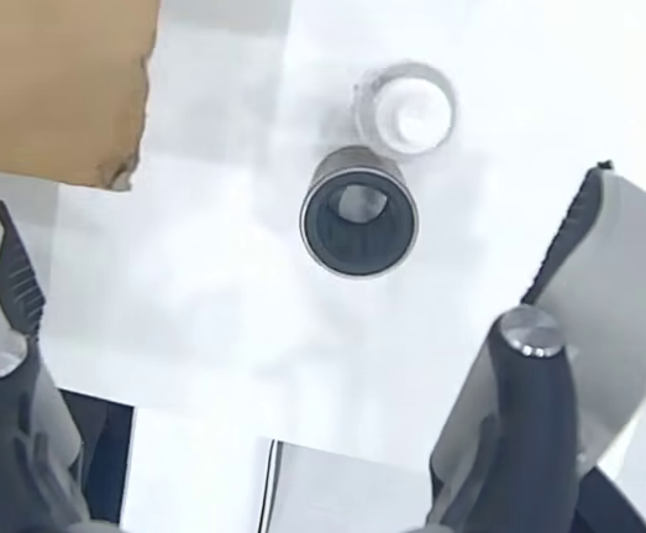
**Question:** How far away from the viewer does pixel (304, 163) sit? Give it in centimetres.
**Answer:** 32.3 cm

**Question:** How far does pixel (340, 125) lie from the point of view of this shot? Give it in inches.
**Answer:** 12.4 in

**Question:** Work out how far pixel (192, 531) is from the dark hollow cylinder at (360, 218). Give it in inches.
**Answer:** 22.0 in

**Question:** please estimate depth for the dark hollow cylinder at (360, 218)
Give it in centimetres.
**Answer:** 27.7 cm

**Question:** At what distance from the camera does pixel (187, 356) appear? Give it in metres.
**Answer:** 0.367 m

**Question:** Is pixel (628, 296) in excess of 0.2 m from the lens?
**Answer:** No

